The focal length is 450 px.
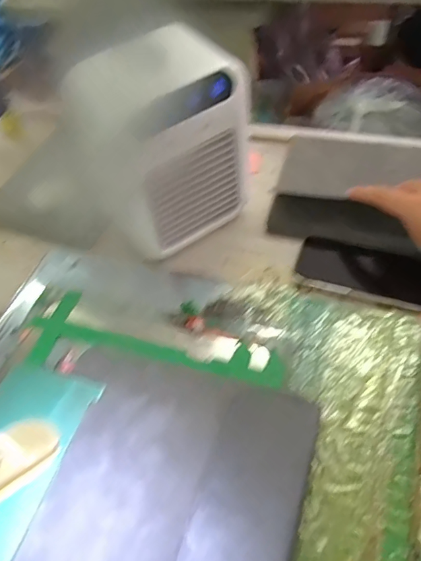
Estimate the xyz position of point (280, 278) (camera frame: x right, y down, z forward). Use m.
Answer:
(0.081, -0.002, 0.514)

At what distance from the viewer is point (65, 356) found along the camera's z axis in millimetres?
469

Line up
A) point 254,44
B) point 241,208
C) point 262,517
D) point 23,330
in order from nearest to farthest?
point 262,517 < point 23,330 < point 241,208 < point 254,44

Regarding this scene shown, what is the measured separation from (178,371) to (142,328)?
69 millimetres

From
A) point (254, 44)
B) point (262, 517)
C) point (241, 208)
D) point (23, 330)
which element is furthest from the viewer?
point (254, 44)

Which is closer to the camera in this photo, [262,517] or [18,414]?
[262,517]

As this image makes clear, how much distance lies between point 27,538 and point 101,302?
0.238 meters

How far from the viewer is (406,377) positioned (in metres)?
0.418

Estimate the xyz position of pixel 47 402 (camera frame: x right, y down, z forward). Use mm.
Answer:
(-161, 120, 440)

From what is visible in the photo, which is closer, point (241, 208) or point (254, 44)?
point (241, 208)

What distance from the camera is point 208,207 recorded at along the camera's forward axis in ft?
1.736

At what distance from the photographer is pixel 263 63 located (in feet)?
4.884

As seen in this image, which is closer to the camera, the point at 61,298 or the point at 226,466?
the point at 226,466

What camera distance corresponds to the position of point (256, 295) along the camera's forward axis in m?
0.496

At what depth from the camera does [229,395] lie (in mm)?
426

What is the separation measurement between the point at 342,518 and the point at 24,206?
54.1cm

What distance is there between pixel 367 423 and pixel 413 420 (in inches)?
1.67

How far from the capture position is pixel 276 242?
55.1 centimetres

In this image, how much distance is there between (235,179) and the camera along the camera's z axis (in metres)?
0.527

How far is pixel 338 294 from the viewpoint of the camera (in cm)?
49.2

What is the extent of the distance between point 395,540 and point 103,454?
10.03 inches

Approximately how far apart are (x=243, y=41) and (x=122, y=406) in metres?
1.251

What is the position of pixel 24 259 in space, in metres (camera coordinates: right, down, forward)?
(-0.245, -0.028, 0.589)
